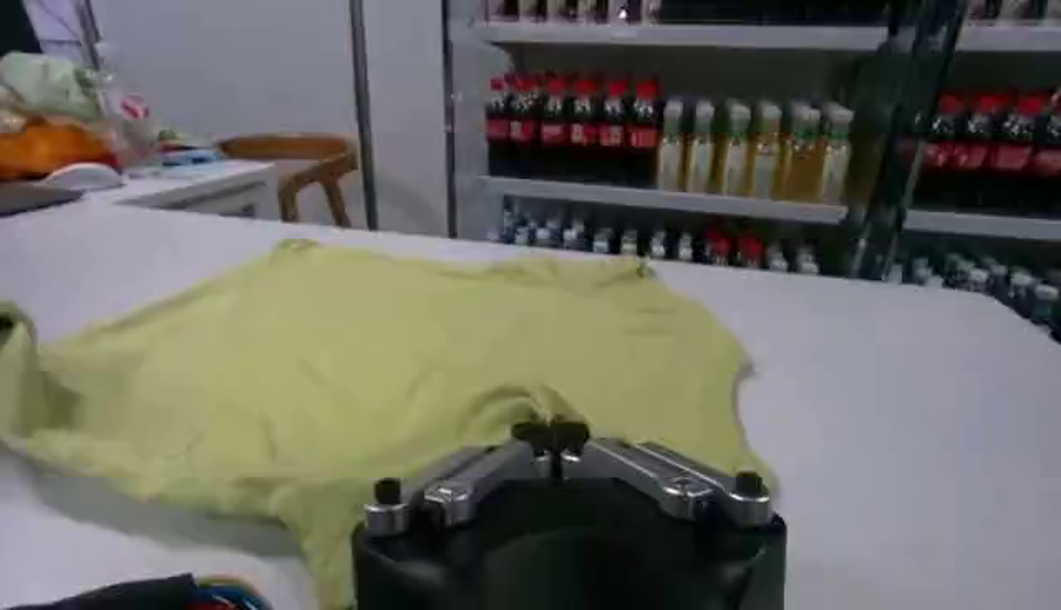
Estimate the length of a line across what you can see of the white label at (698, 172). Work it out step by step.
Physical span ≈ 12.0 cm
Endpoints: (696, 192), (702, 139)
Span in the image = √((702 - 696)² + (192 - 139)²) = 53 px
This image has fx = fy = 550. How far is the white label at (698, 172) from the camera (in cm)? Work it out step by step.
Distance = focal length · physical span / span in the image = 550 · 12.0 / 53 = 124.5 cm
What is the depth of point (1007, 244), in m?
1.342
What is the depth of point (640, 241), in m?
1.505
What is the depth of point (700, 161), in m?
1.282
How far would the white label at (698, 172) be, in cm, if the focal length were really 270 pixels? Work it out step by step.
Distance = focal length · physical span / span in the image = 270 · 12.0 / 53 = 61.1 cm
